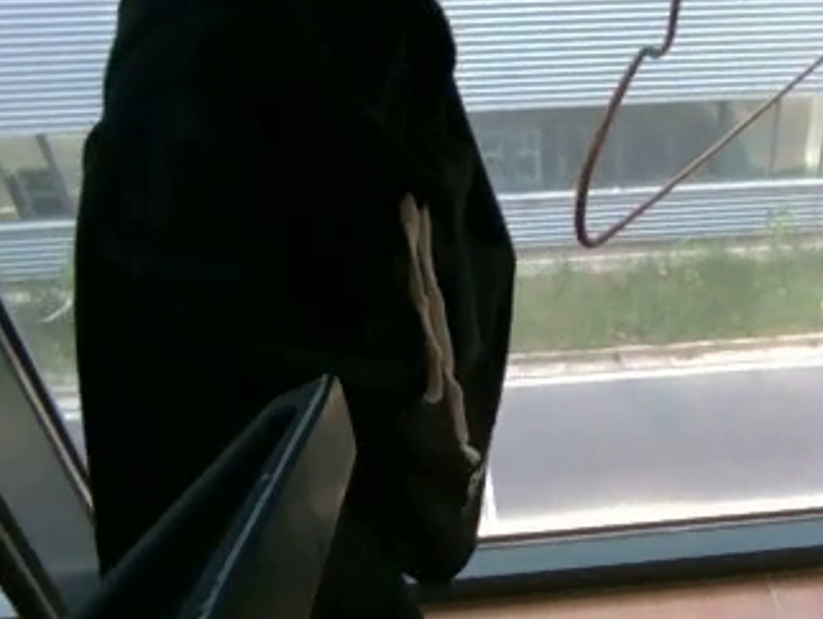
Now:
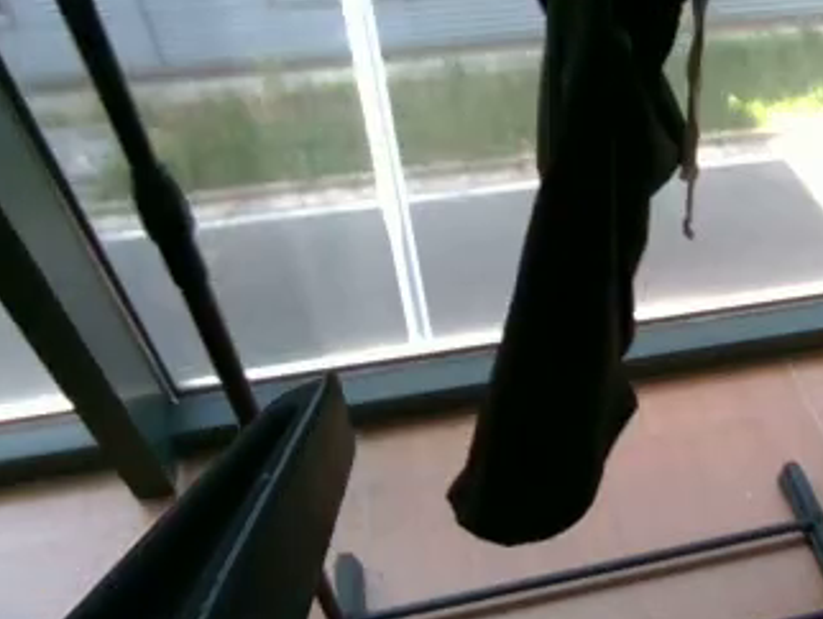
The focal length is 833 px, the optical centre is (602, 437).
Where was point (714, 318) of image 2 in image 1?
[691, 527]
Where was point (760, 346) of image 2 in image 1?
[738, 560]
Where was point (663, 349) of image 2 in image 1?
[629, 557]
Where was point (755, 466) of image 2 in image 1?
out of view
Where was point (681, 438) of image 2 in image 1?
out of view
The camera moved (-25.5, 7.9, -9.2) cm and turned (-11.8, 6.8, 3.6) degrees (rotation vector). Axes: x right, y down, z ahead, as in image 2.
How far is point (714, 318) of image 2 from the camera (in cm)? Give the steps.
Same point in image 1: (691, 527)
Lens distortion: small
Without the rotation = (691, 527) rotated by (11.8, -6.8, -3.6) degrees = (592, 352)
Parallax in x = 592 - 714 = -122 px
Pixels from centre = 592 - 602 = -10 px
Depth = (focal length · move right - pixels from centre · move ahead) / parallax = (833 · (-25.5) - (-10) · (-9.2)) / (-122) = (-21241.5 - 92) / (-122) = -21333.5 / (-122) = 174.9 cm
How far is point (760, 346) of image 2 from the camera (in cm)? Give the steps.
Same point in image 1: (738, 560)
Lens distortion: small
Without the rotation = (738, 560) rotated by (11.8, -6.8, -3.6) degrees = (639, 381)
Parallax in x = 639 - 760 = -121 px
Pixels from centre = 639 - 602 = 37 px
Depth = (focal length · move right - pixels from centre · move ahead) / parallax = (833 · (-25.5) - 37 · (-9.2)) / (-121) = (-21241.5 - (-340.4)) / (-121) = -20901.1 / (-121) = 172.7 cm
